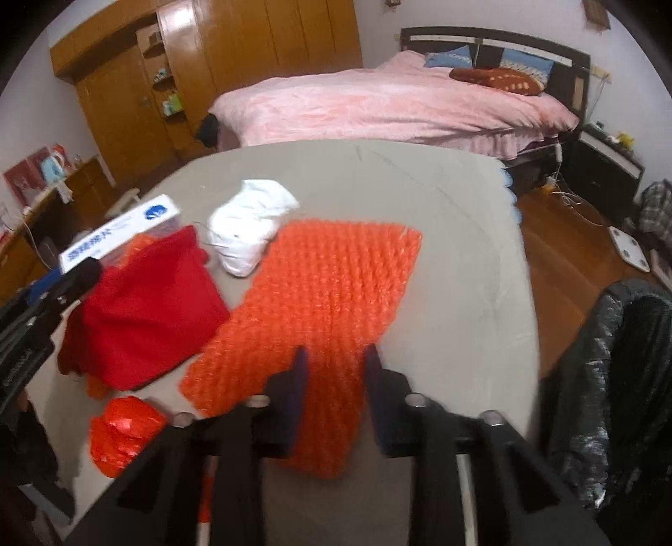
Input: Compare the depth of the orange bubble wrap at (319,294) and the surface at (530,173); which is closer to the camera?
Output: the orange bubble wrap at (319,294)
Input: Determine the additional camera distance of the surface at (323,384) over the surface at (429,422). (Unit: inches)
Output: 2.0 inches
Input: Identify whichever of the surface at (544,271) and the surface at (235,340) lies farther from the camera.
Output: the surface at (544,271)
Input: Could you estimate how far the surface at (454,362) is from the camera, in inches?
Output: 4.7 inches
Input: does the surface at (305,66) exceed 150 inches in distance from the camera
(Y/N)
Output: N
